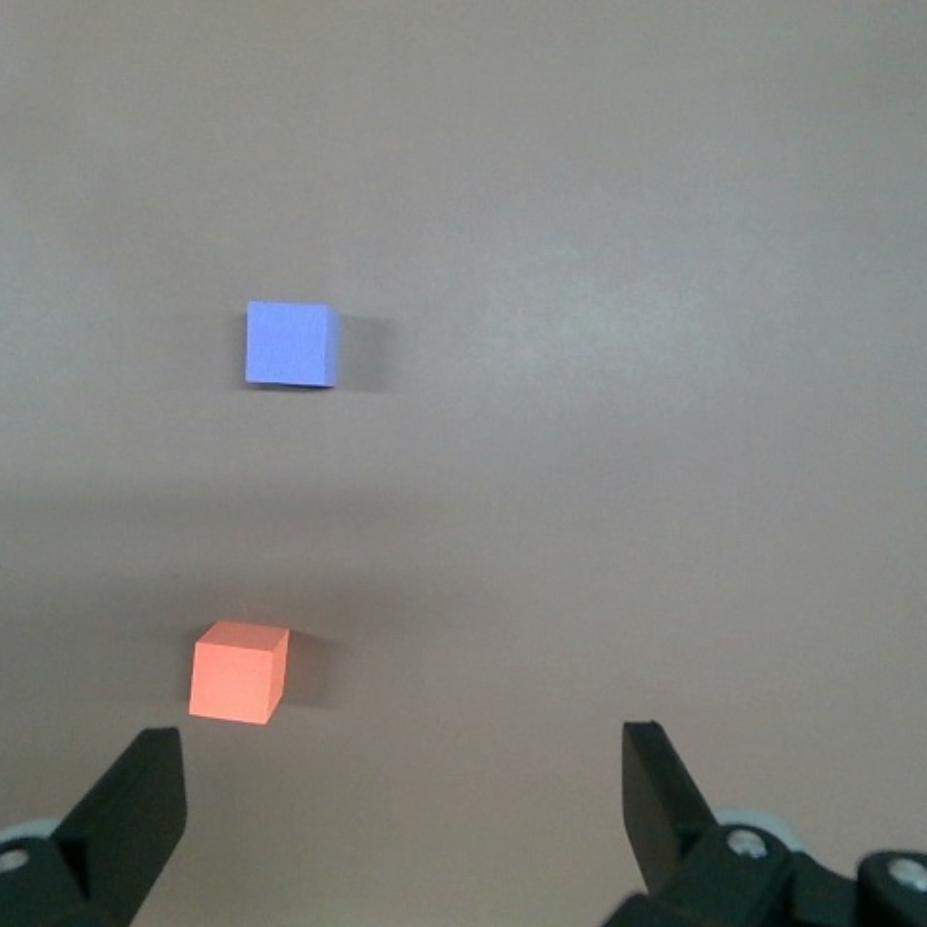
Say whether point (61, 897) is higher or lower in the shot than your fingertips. lower
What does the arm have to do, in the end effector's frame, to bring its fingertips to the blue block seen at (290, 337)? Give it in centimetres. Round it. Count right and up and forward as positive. [-11, 11, 40]
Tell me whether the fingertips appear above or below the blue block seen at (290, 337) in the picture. below
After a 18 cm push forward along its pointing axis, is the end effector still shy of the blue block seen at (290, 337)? yes
